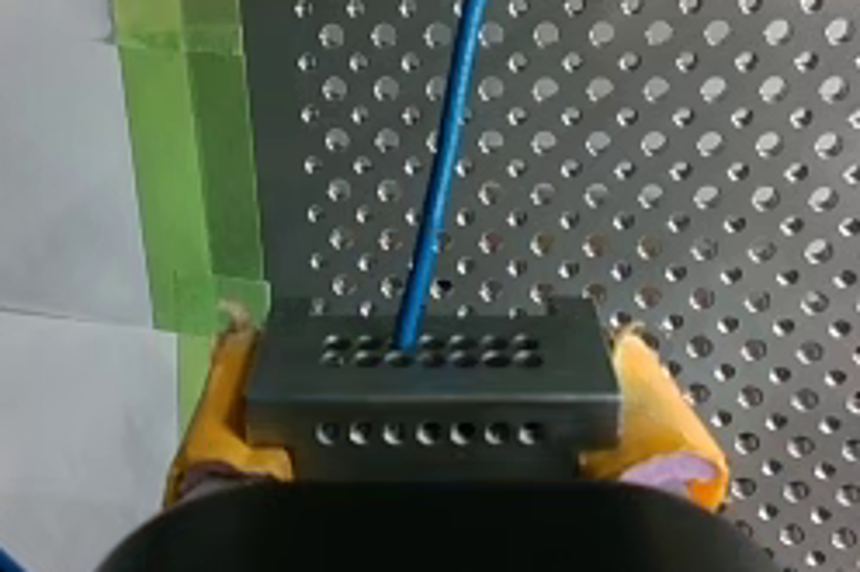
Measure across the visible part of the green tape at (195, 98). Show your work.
Physical size ~ 4.8 cm
Edges: (126, 103), (243, 93)
Size in pixels = sqrt((243 - 126)**2 + (103 - 93)**2) = 117 px
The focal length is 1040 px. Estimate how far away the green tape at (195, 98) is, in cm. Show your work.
Distance from the camera = focal length * physical size / size in pixels = 1040 * 4.8 / 117 = 42.7 cm
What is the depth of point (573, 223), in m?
0.400
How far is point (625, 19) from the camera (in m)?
0.372
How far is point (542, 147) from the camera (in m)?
0.393
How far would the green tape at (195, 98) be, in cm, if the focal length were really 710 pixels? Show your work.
Distance from the camera = focal length * physical size / size in pixels = 710 * 4.8 / 117 = 29.1 cm
